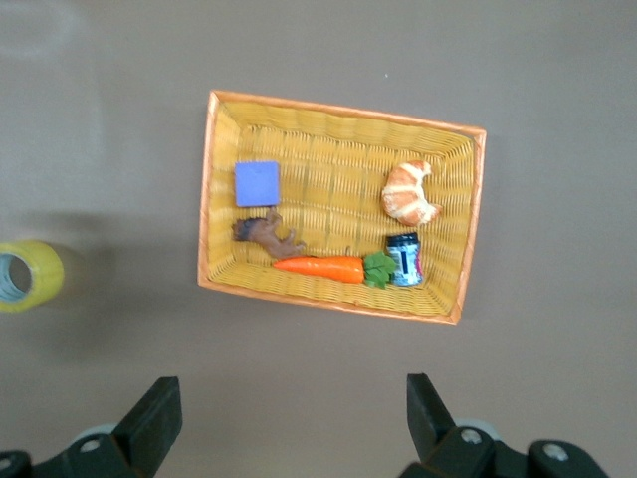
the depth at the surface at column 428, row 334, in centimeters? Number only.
62.1

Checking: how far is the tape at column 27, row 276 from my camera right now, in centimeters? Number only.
62.3

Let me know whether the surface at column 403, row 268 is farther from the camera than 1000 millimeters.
no

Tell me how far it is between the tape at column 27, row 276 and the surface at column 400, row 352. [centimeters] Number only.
62.1

